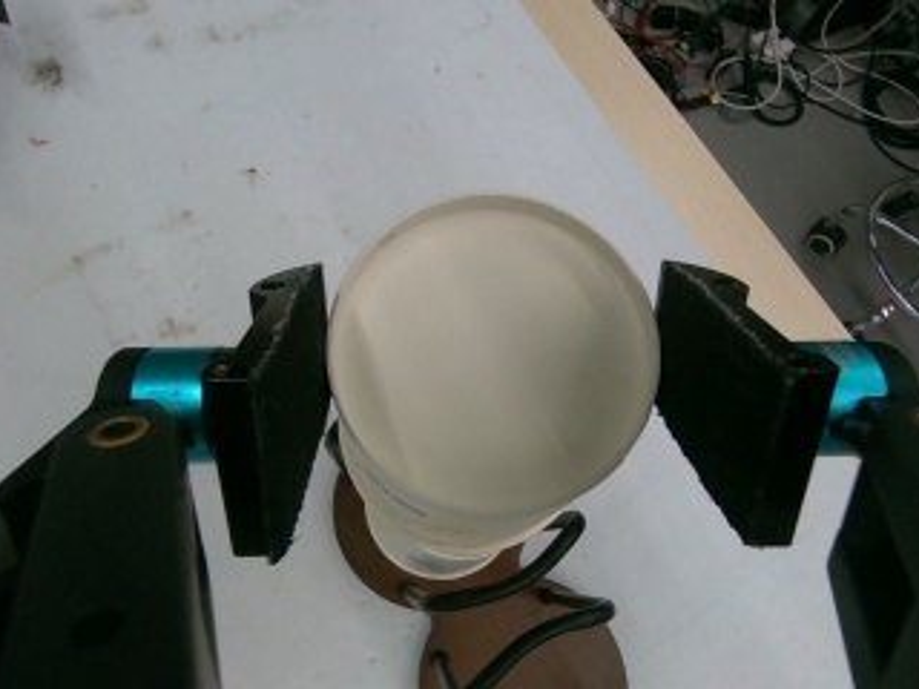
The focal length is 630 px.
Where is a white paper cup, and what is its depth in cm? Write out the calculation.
Pixel: (495, 331)
Endpoints: (393, 226), (565, 504)
Span in pixels = √((565 − 393)² + (504 − 226)²) = 327 px
Real span ≈ 5.4 cm
Distance = focal length × real span ÷ span in pixels = 630 × 5.4 ÷ 327 = 10.4 cm
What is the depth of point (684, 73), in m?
1.373
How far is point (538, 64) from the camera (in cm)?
46.6
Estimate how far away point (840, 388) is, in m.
0.079
